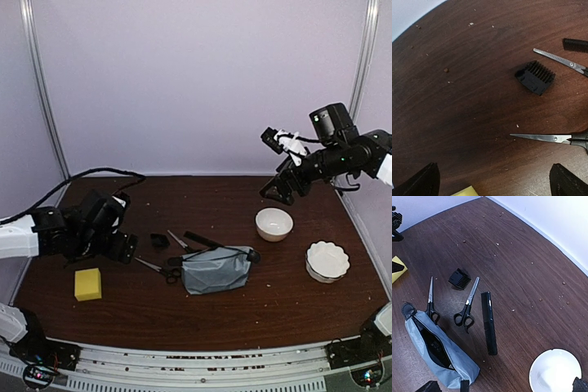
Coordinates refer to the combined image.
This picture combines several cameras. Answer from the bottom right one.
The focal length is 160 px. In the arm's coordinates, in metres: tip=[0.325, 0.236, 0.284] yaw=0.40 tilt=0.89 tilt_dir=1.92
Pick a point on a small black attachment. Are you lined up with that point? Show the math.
Small black attachment: at (460, 278)
Where the gripper would land if lowered vertically: (499, 385)
Gap right in the picture ≈ -0.113 m
Gap up in the picture ≈ 0.283 m
Picture right, in the arm's axes = (cos(yaw), sin(yaw)) = (cos(0.40), sin(0.40)) = (0.921, 0.389)
Picture up, in the arm's axes = (-sin(yaw), cos(yaw)) = (-0.389, 0.921)
Move = gap right × picture right + gap up × picture up = -0.113 × (0.921, 0.389) + 0.283 × (-0.389, 0.921) = (-0.214, 0.217) m
Goal = tip + move = (0.325, 0.236) + (-0.214, 0.217) = (0.111, 0.453) m
Distance to move = √((-0.214)² + 0.217²) = 0.305 m
Lined up (within 0.02 m)? 0.305 ≥ 0.02, so no
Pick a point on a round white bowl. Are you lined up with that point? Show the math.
Round white bowl: at (555, 375)
Where the gripper would land if lowered vertically: (499, 385)
Gap right in the picture ≈ 0.133 m
Gap up in the picture ≈ 0.015 m
Picture right, in the arm's axes = (cos(yaw), sin(yaw)) = (cos(0.40), sin(0.40)) = (0.921, 0.389)
Picture up, in the arm's axes = (-sin(yaw), cos(yaw)) = (-0.389, 0.921)
Move = gap right × picture right + gap up × picture up = 0.133 × (0.921, 0.389) + 0.015 × (-0.389, 0.921) = (0.117, 0.066) m
Goal = tip + move = (0.325, 0.236) + (0.117, 0.066) = (0.442, 0.302) m
Distance to move = √(0.117² + 0.066²) = 0.134 m
Lined up (within 0.02 m)? 0.134 ≥ 0.02, so no
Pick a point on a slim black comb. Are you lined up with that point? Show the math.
Slim black comb: at (488, 322)
Where the gripper would land if lowered vertically: (499, 385)
Gap right in the picture ≈ -0.026 m
Gap up in the picture ≈ 0.154 m
Picture right, in the arm's axes = (cos(yaw), sin(yaw)) = (cos(0.40), sin(0.40)) = (0.921, 0.389)
Picture up, in the arm's axes = (-sin(yaw), cos(yaw)) = (-0.389, 0.921)
Move = gap right × picture right + gap up × picture up = -0.026 × (0.921, 0.389) + 0.154 × (-0.389, 0.921) = (-0.084, 0.132) m
Goal = tip + move = (0.325, 0.236) + (-0.084, 0.132) = (0.241, 0.368) m
Distance to move = √((-0.084)² + 0.132²) = 0.156 m
Lined up (within 0.02 m)? 0.156 ≥ 0.02, so no
